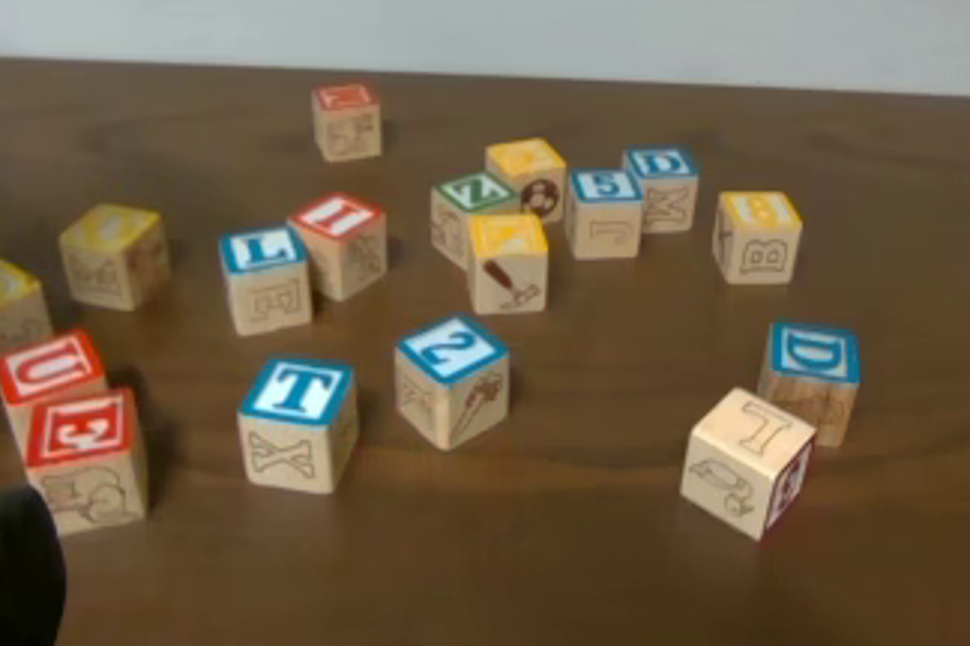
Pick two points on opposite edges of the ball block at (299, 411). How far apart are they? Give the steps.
Physical size ~ 4.2 cm
Edges: (299, 360), (299, 488)
Size in pixels = 488 - 360 = 128 px
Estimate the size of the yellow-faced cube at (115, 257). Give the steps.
Physical size ~ 4.2 cm
Edges: (115, 204), (115, 306)
Size in pixels = 306 - 204 = 102 px
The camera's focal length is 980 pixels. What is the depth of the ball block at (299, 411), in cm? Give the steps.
Distance = focal length * physical size / size in pixels = 980 * 4.2 / 128 = 32.2 cm
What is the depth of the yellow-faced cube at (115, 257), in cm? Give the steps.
Distance = focal length * physical size / size in pixels = 980 * 4.2 / 102 = 40.4 cm
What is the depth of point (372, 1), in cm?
59.9
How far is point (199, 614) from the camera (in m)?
0.278
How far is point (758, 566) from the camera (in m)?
0.303
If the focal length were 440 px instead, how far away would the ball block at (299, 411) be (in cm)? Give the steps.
Distance = focal length * physical size / size in pixels = 440 * 4.2 / 128 = 14.4 cm
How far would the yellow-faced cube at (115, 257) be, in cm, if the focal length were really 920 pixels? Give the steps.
Distance = focal length * physical size / size in pixels = 920 * 4.2 / 102 = 37.9 cm
